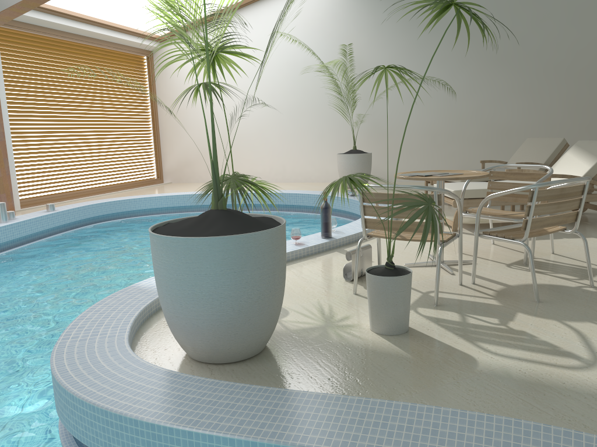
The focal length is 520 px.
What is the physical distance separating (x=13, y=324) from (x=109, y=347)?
1806 millimetres

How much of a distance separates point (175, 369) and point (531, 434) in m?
1.52

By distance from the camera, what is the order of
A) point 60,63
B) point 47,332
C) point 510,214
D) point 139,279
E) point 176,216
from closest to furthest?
point 47,332 < point 510,214 < point 139,279 < point 176,216 < point 60,63

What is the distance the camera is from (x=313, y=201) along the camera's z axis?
840 cm

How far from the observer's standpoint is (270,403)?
1924mm

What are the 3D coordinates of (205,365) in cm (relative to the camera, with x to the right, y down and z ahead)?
(-44, 67, 245)

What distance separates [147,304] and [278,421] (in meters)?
1.57

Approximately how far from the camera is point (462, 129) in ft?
32.4

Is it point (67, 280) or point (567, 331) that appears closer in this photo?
point (567, 331)

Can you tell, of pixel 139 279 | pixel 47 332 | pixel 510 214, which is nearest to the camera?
pixel 47 332

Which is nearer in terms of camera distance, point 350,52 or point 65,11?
point 65,11

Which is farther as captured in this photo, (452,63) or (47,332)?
(452,63)

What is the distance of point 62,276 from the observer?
5138mm

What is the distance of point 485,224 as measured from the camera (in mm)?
5672

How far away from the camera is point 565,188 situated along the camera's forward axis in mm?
3230

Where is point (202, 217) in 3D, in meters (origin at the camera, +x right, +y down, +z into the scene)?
(-0.46, -0.03, 2.47)

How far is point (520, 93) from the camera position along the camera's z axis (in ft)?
31.0

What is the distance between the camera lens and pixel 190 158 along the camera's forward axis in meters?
11.9

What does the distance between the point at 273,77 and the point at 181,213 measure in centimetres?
378

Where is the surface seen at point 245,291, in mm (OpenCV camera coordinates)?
(-234, 301, 2294)

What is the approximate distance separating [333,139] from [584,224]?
603cm

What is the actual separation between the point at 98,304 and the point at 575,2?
30.7 ft

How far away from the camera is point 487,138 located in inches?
384
